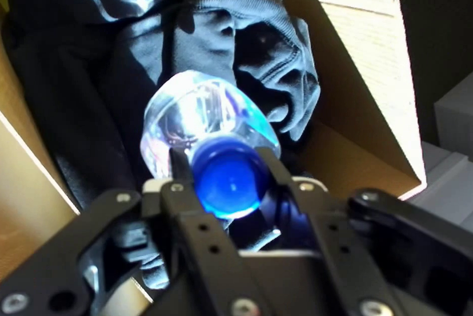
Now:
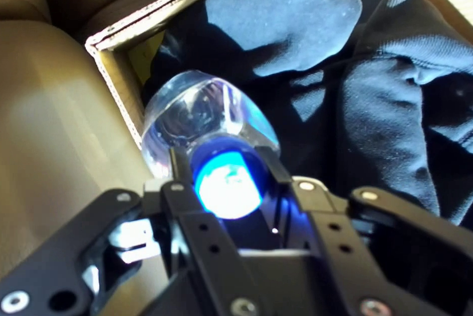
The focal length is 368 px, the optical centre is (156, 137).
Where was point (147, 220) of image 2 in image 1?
moved
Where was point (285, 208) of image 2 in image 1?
on the gripper
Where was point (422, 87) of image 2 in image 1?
[236, 33]
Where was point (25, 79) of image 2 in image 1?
out of view
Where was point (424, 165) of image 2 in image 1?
hidden
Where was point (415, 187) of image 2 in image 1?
hidden
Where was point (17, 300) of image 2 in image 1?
on the gripper
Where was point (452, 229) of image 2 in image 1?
on the gripper
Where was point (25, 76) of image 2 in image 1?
out of view
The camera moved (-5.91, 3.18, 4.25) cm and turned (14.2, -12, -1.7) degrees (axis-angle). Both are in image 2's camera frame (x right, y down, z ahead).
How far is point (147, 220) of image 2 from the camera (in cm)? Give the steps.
In image 1: it moved, so can't triangulate
Depth by eye ≈ 11.9 cm
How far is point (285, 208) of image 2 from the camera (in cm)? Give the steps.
In image 1: it moves with the camera, so can't triangulate
Depth by eye ≈ 14.0 cm
